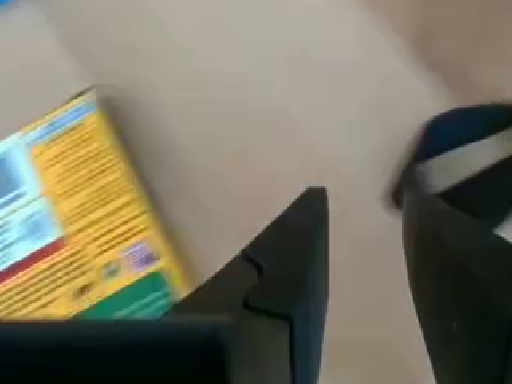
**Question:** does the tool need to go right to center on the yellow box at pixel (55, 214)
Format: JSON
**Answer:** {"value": false}

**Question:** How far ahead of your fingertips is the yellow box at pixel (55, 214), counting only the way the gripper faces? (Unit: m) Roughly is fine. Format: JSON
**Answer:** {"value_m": 0.05}

